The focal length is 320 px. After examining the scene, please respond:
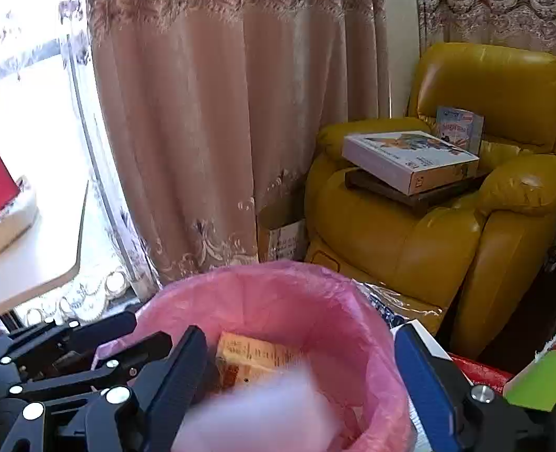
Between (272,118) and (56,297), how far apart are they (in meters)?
1.13

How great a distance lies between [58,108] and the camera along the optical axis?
0.91 metres

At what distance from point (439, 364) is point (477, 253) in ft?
2.50

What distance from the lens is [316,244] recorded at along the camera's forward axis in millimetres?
1184

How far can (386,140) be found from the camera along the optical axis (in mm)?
992

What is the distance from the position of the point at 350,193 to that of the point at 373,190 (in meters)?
0.09

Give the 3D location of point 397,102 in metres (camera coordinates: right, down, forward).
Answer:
(0.568, -0.609, 1.417)

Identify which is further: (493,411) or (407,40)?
(407,40)

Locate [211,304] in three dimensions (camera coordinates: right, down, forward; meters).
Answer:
(-0.067, 0.077, 0.311)

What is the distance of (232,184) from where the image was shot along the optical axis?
1138 millimetres

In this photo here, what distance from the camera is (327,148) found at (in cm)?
113.6

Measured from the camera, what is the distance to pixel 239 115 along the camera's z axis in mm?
1056

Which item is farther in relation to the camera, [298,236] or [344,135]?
[298,236]

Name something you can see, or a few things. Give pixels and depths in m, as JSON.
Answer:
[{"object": "carton", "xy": [253, 355], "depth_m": 0.305}, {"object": "white table", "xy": [36, 266], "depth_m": 0.435}]

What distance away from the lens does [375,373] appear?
179 mm

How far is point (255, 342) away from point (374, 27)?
1.36 meters

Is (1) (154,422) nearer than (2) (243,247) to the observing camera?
Yes

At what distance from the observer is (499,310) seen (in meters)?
0.74
